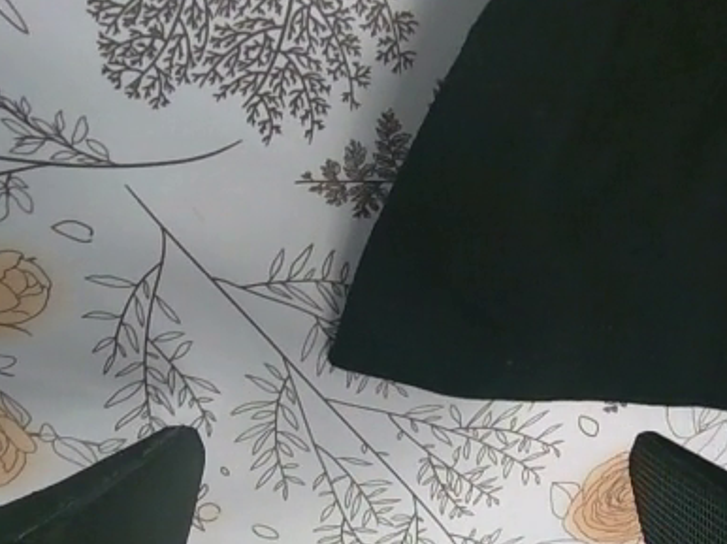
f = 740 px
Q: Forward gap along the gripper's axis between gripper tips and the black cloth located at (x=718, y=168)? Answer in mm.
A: about 51 millimeters
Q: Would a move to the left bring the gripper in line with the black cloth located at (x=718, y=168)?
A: no
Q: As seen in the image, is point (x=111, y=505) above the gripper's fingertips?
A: no
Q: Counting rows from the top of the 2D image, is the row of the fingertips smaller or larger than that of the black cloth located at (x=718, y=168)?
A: larger
